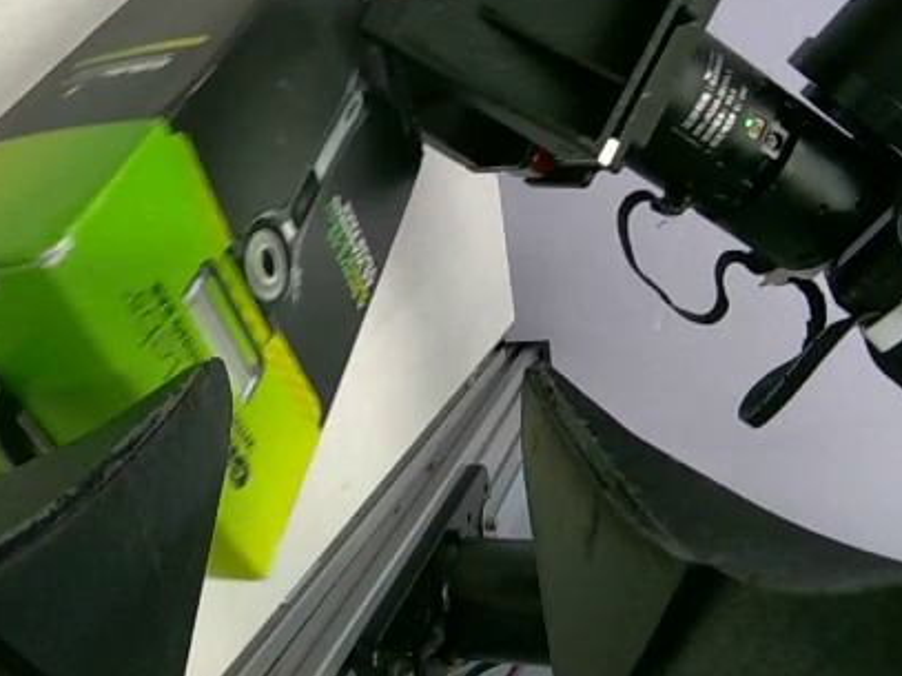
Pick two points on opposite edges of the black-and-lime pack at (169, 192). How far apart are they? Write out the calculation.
True size ≈ 10.9 cm
Opposite edges: (57, 68), (340, 380)
Size in the image = √((340 - 57)² + (380 - 68)²) = 421 px
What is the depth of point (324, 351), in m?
0.238
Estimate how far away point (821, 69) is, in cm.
31.1
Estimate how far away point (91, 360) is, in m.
0.158
